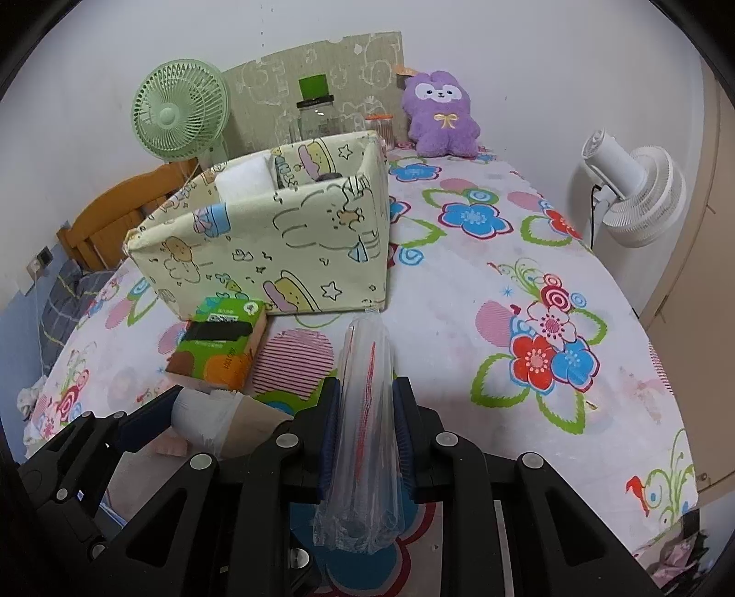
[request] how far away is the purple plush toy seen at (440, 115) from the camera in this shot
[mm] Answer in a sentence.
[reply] The purple plush toy seen at (440, 115) has a depth from the camera of 403 mm.
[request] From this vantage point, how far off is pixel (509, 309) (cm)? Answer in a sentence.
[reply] The depth of pixel (509, 309) is 18.3 cm.
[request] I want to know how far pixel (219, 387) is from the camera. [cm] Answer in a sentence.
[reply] Pixel (219, 387) appears at a camera distance of 14.5 cm.
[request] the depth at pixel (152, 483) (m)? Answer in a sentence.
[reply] From where the picture was taken, pixel (152, 483) is about 0.122 m away.
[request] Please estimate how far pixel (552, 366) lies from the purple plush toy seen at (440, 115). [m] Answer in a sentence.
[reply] The Euclidean distance from pixel (552, 366) to the purple plush toy seen at (440, 115) measures 0.467 m.
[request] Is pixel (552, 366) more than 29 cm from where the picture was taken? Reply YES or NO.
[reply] NO
